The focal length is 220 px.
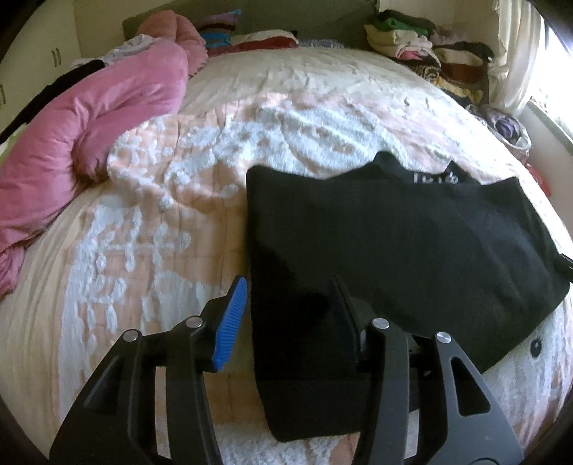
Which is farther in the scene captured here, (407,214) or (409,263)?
(407,214)

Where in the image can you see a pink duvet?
[90,143]

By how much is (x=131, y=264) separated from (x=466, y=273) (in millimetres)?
309

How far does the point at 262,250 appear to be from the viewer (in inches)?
6.02

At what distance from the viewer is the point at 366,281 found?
0.473 ft

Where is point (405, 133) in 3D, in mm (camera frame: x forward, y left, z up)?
(331, -215, 171)

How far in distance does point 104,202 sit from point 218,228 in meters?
0.203

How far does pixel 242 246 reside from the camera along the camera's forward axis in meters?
0.179

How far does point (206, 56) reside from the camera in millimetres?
868

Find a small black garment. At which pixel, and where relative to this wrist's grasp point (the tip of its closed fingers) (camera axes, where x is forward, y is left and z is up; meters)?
[394, 250], offset (0.029, -0.086, 0.017)

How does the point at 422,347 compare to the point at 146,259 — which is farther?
the point at 146,259

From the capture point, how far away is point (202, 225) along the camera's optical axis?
0.198 metres

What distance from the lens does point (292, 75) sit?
1.885 feet

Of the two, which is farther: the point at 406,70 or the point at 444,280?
the point at 406,70

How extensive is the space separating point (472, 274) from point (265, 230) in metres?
0.186

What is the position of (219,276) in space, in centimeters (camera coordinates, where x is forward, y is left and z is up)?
(16.7, 5.3, -3.9)

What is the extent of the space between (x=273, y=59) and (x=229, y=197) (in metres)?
0.936

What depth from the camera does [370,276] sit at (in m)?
0.146

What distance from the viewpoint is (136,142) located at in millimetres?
278
